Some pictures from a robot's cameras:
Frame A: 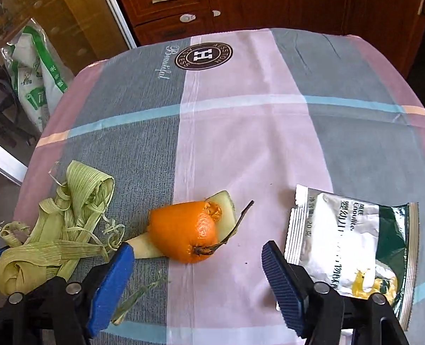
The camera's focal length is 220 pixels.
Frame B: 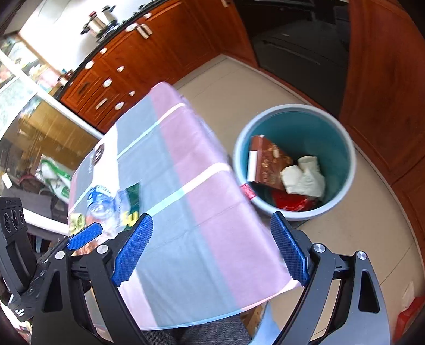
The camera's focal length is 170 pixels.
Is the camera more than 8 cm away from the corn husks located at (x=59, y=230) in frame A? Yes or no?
Yes
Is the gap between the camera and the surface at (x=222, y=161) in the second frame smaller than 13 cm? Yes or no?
No
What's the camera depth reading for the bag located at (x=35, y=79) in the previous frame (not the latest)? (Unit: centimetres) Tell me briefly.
Maybe 62 cm.
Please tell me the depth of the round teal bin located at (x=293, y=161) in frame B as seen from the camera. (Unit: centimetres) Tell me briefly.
The round teal bin located at (x=293, y=161) in frame B sits about 43 cm away.
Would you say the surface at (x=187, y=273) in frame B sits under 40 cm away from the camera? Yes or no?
Yes
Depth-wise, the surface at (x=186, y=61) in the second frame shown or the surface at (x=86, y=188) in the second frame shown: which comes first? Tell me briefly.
Going with the surface at (x=86, y=188) in the second frame shown.
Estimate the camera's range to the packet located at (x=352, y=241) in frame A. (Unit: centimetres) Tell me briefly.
That's 13 cm.
